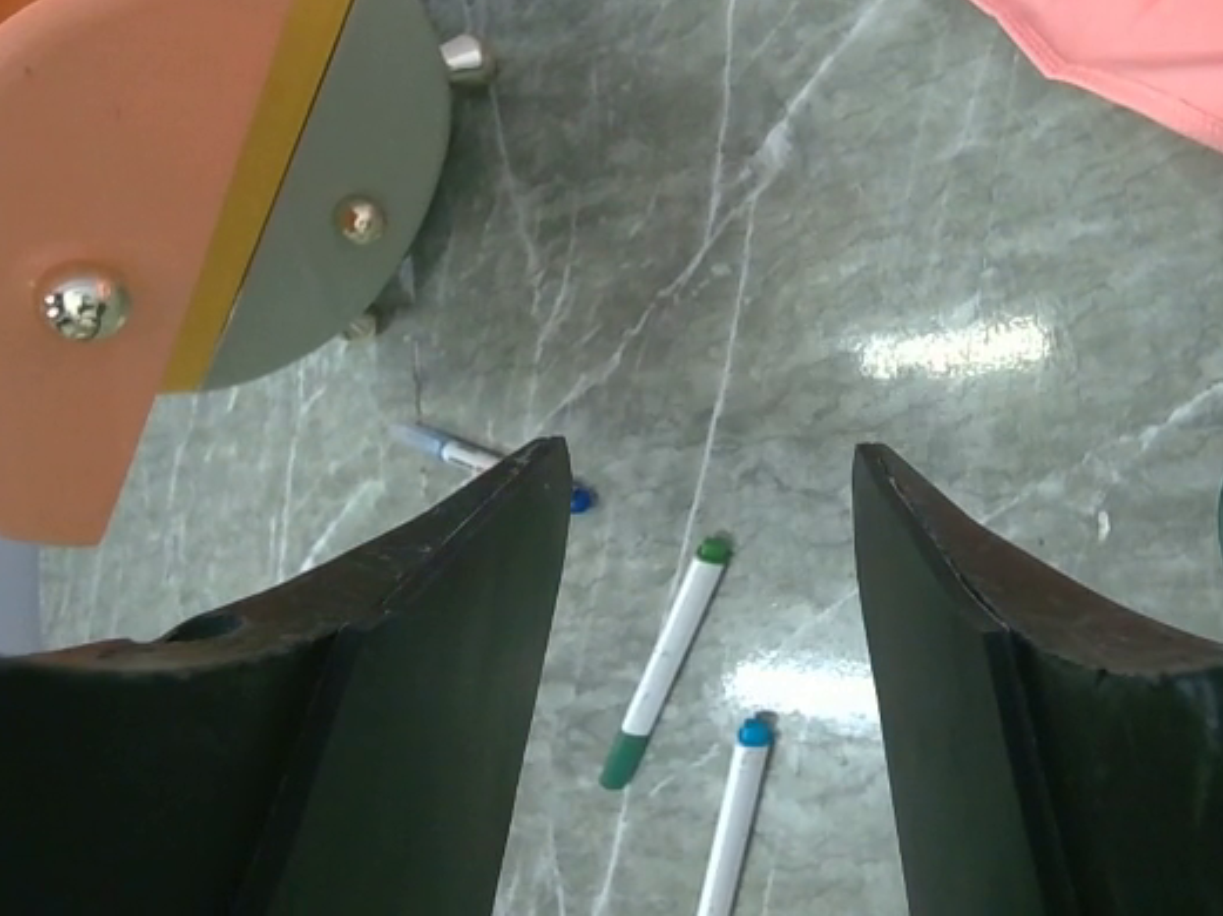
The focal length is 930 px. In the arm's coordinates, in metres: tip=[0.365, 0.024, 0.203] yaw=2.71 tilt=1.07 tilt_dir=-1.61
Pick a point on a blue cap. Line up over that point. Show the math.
Blue cap: at (754, 733)
Going straight down, the gripper lands at: (1056, 437)
Gap right in the image ≈ -0.116 m
Gap up in the image ≈ -0.116 m
Image right, in the arm's axes = (cos(yaw), sin(yaw)) = (cos(2.71), sin(2.71)) = (-0.908, 0.418)
Image up, in the arm's axes = (-sin(yaw), cos(yaw)) = (-0.418, -0.908)
Move = gap right · image right + gap up · image up = -0.116 · (-0.908, 0.418) + (-0.116) · (-0.418, -0.908) = (0.154, 0.057) m
New position = tip + move = (0.365, 0.024) + (0.154, 0.057) = (0.519, 0.081) m
Distance to move = √(0.154² + 0.057²) = 0.164 m
Lined up to begin with (within 0.02 m)? 0.164 ≥ 0.02, so no
